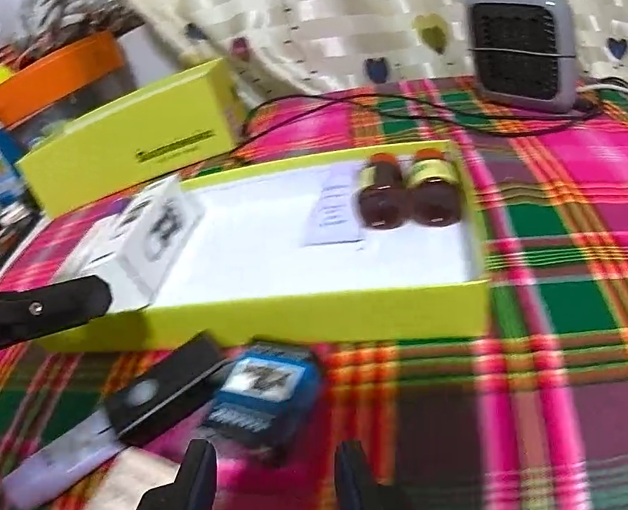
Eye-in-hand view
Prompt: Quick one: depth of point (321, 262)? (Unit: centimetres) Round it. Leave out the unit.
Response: 26

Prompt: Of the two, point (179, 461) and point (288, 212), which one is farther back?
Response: point (288, 212)

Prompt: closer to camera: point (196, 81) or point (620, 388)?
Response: point (620, 388)

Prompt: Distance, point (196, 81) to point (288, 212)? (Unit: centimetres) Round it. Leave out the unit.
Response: 22

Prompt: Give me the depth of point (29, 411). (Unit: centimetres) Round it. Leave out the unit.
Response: 22

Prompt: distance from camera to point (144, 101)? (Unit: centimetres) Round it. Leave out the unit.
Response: 43

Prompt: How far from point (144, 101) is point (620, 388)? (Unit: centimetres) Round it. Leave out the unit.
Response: 48

